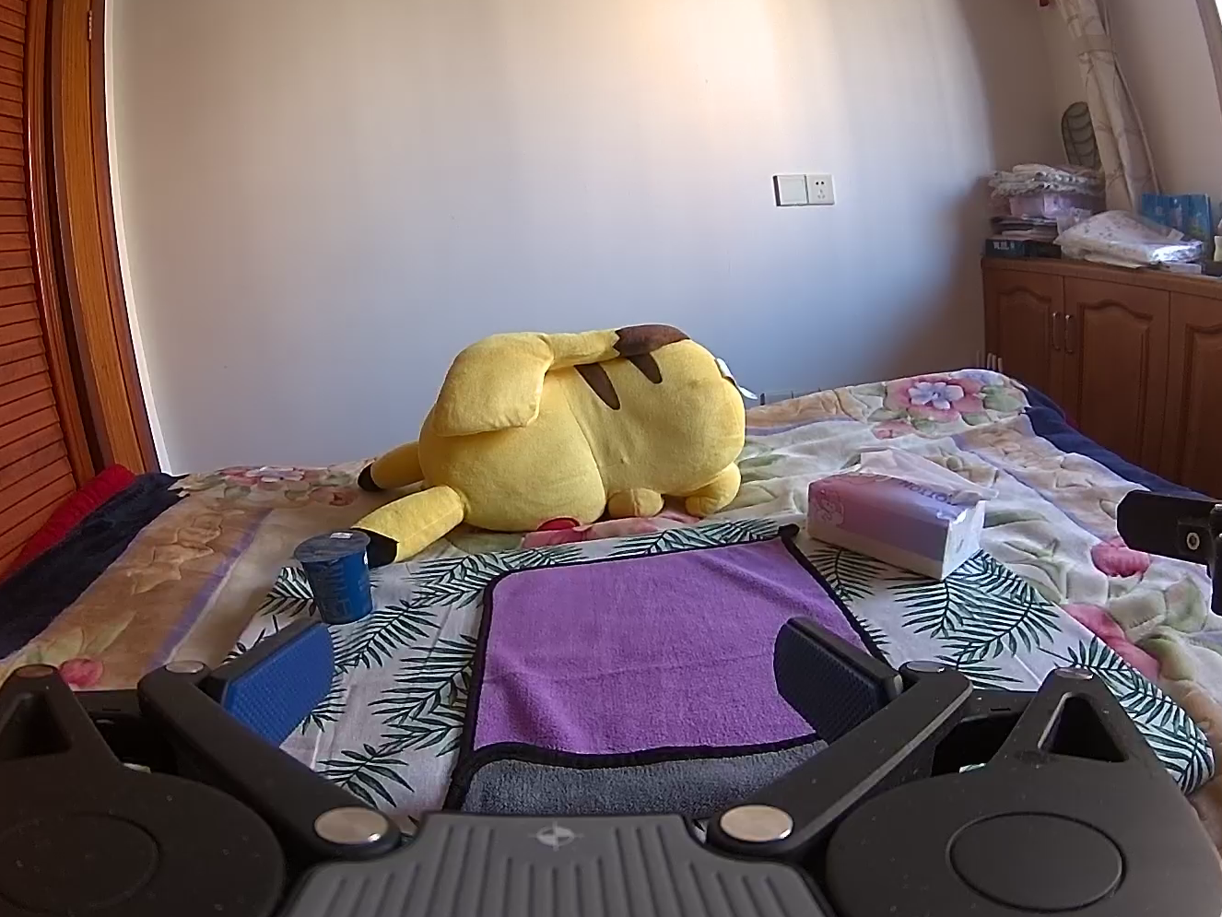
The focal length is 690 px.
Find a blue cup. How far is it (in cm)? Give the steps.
Position in the image: (336, 579)
Edge pixels: (333, 532), (335, 625)
Size in the image = √((335 − 333)² + (625 − 532)²) = 93 px
Physical size ≈ 8.3 cm
Distance = focal length × physical size / size in the image = 690 × 8.3 / 93 = 61.6 cm
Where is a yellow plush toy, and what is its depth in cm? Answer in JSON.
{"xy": [581, 436], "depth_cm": 78.1}
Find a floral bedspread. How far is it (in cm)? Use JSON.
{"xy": [1014, 473], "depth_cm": 75.1}
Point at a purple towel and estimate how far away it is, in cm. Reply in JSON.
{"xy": [645, 639], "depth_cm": 50.4}
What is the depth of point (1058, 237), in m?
1.392
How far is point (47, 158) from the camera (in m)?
0.700
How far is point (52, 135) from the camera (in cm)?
69.5
